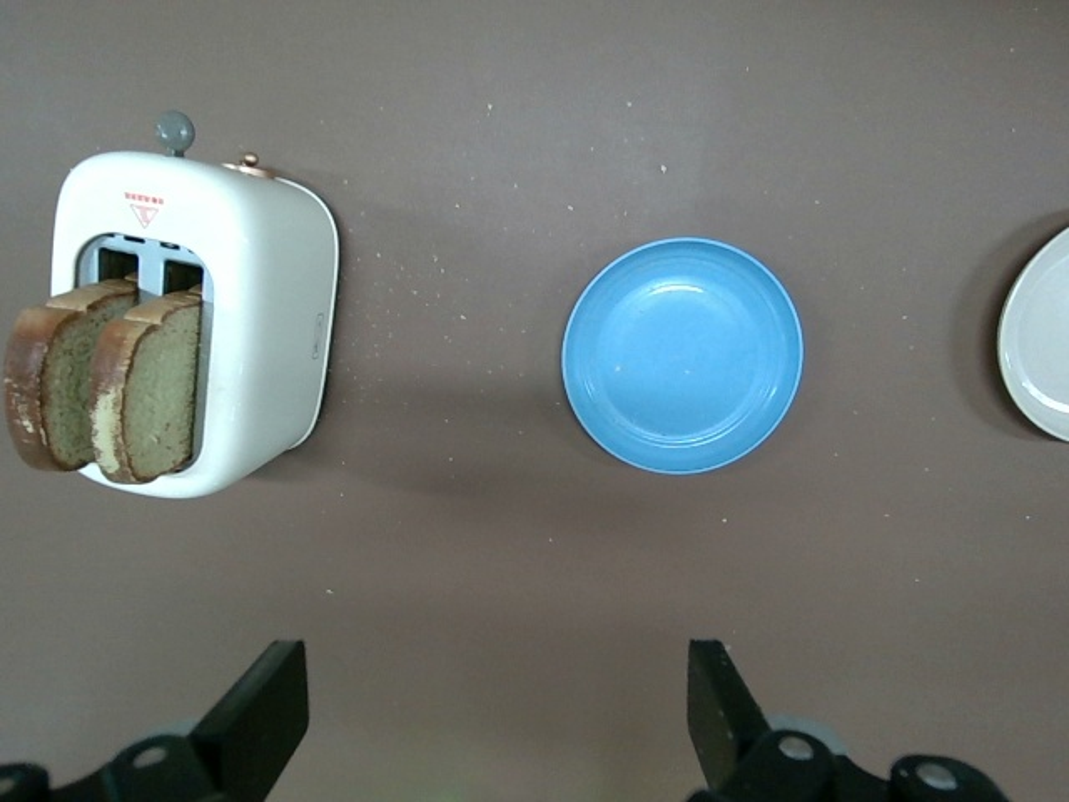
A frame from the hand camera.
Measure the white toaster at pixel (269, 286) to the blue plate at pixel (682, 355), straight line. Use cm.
32.8 centimeters

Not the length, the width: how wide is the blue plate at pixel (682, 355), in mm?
199 millimeters

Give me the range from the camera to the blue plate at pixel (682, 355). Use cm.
55.3 centimeters

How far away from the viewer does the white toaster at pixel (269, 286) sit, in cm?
42.5 centimeters

